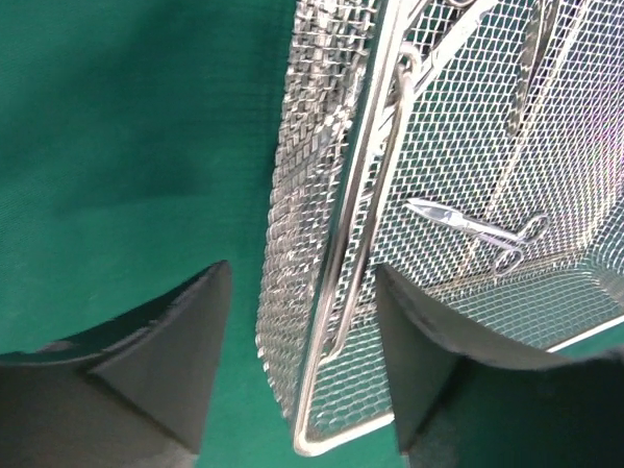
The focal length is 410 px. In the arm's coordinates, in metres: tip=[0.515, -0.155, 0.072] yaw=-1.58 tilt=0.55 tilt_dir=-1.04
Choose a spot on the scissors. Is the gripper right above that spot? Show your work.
Scissors: at (448, 217)
Spot straight below the gripper: (303, 269)
Gap right in the picture ≈ 0.122 m
Gap up in the picture ≈ -0.044 m, ignoring height (the point only appears above the landing spot because of the viewpoint)
Picture right, in the arm's axes = (cos(yaw), sin(yaw)) = (cos(-1.58), sin(-1.58)) = (-0.009, -1.000)
Picture up, in the arm's axes = (-sin(yaw), cos(yaw)) = (1.000, -0.009)
Move = gap right × picture right + gap up × picture up = 0.122 × (-0.009, -1.000) + (-0.044) × (1.000, -0.009) = (-0.045, -0.122) m
Target = tip + move = (0.515, -0.155) + (-0.045, -0.122) = (0.470, -0.277) m
Length of the move = √((-0.045)² + (-0.122)²) = 0.130 m
Lined up (within 0.02 m)? 0.130 ≥ 0.02, so no
